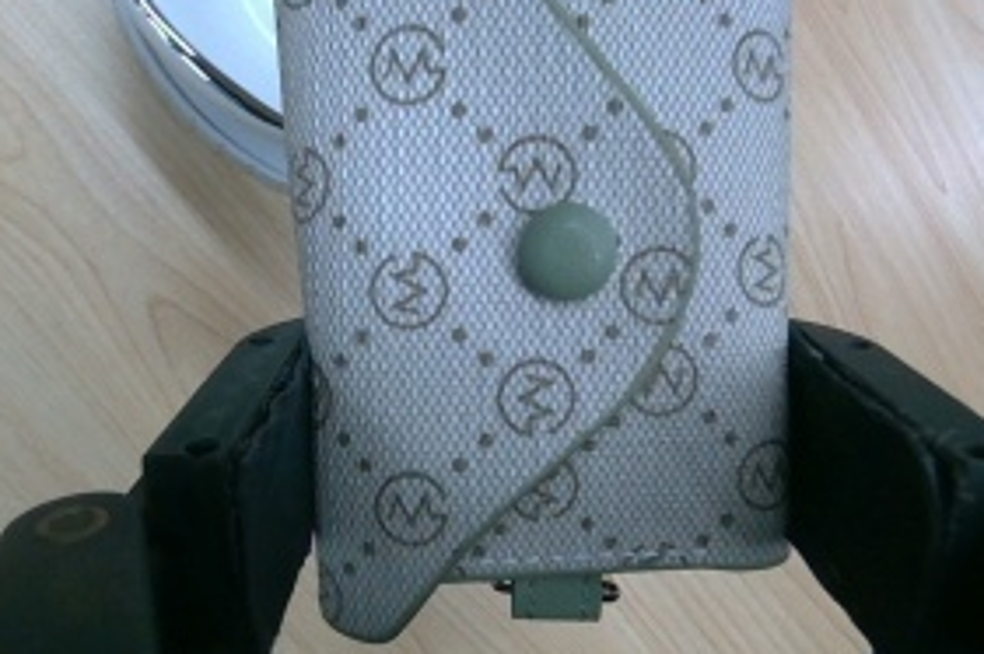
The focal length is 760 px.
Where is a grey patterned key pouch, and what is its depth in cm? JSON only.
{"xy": [537, 47], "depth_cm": 7.8}
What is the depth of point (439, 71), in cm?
7.8
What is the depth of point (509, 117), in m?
0.08
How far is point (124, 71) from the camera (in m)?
0.22
